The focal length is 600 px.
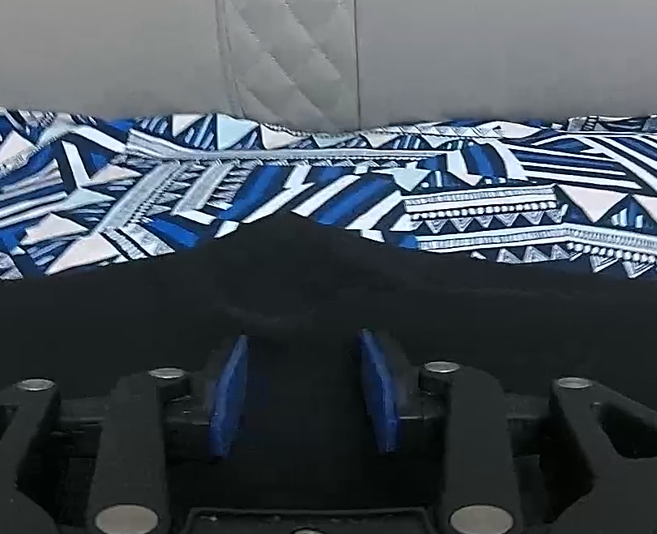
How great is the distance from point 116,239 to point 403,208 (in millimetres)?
124

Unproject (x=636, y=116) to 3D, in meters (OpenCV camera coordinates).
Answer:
(0.199, -0.092, 0.343)

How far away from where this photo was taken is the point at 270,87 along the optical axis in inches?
13.86

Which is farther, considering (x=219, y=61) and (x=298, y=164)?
(x=219, y=61)

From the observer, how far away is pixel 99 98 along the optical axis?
374 mm

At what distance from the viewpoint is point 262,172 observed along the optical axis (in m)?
0.30

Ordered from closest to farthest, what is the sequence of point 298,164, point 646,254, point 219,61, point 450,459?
point 450,459 → point 646,254 → point 298,164 → point 219,61

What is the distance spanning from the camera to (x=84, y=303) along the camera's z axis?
6.90 inches

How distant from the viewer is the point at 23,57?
371 mm

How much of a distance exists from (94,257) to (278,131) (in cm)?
16.7

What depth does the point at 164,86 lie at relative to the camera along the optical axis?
1.184 feet

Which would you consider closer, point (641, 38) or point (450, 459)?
point (450, 459)

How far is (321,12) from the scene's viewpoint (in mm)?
325

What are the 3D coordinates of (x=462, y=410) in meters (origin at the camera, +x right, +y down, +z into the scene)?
(0.021, 0.022, 0.090)

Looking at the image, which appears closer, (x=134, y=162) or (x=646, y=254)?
(x=646, y=254)

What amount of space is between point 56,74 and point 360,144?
0.22 m

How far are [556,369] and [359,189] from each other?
14.6cm

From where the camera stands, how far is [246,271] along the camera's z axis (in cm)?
17.7

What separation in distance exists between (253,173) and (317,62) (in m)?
0.09

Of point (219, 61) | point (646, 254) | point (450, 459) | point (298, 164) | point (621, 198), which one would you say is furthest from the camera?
point (219, 61)

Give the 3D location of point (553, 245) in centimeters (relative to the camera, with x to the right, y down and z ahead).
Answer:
(8.3, -0.7, 21.2)

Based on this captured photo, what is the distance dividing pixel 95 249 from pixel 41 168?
13.6 cm

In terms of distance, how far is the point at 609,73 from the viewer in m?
0.33
